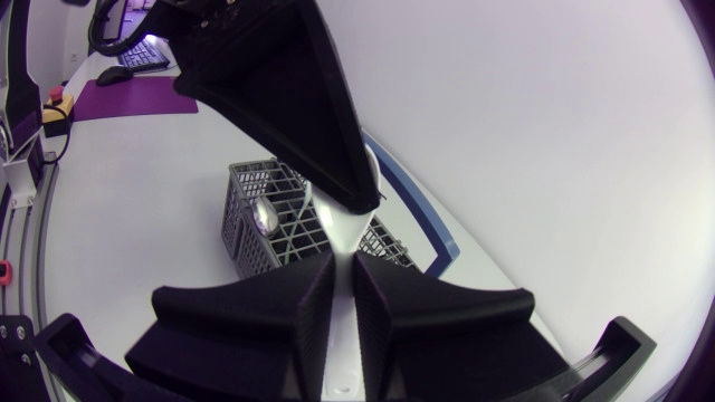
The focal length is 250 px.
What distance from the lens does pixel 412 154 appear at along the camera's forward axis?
2.517ft

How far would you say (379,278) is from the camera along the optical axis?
0.067 metres

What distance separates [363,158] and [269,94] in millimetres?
38

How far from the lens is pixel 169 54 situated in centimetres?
70.8

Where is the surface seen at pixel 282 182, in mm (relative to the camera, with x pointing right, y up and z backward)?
(-72, 6, -276)

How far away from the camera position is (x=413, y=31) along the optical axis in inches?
27.10

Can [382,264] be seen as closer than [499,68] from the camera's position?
Yes

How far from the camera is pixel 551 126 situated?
46.3cm

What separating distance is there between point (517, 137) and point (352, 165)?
636 mm

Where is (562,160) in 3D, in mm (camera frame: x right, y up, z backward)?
(527, 69, -454)

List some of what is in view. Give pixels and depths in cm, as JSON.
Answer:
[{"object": "metal spoon", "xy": [265, 212], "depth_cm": 21.2}]

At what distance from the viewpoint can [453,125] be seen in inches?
26.00

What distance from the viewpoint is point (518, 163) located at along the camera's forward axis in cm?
54.1

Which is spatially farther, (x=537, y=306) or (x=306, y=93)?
(x=537, y=306)

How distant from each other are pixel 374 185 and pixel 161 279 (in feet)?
0.944

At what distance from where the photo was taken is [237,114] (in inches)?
2.92

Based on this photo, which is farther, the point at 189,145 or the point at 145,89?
the point at 145,89

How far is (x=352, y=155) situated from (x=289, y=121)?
0.024 metres
